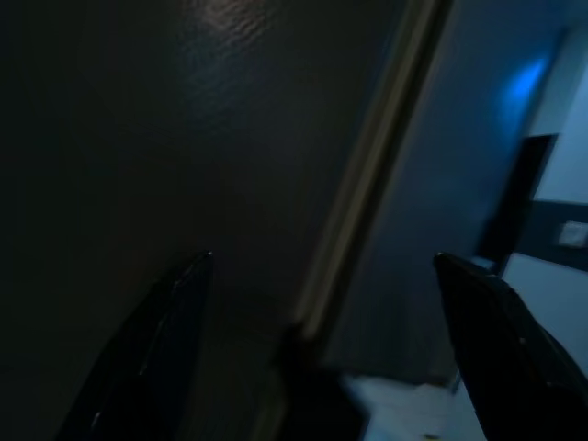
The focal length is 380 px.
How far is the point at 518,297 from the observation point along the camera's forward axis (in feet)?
0.276

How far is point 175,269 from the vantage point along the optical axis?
0.298 ft

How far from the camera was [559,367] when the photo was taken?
6.7 centimetres

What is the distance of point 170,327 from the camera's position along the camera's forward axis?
8.0cm

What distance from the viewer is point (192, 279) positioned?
0.287 ft

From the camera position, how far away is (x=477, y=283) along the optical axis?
0.289 ft

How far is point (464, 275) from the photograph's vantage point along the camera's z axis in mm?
94

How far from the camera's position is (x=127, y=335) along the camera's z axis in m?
0.071

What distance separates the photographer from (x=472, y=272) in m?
0.093
